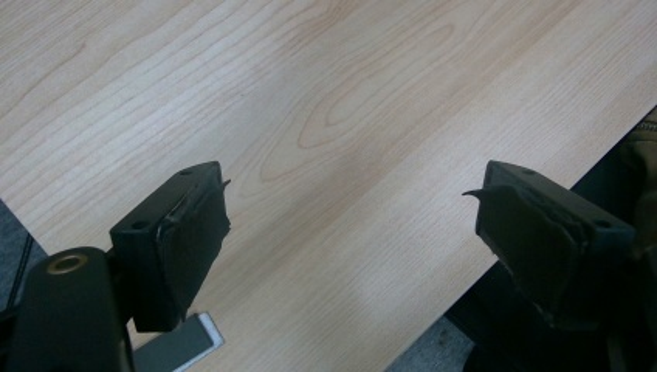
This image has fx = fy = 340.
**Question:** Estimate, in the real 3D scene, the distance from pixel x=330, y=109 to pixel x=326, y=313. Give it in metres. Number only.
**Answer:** 0.119

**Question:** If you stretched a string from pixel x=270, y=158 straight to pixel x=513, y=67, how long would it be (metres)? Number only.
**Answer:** 0.166

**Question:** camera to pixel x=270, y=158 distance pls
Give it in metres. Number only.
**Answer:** 0.197

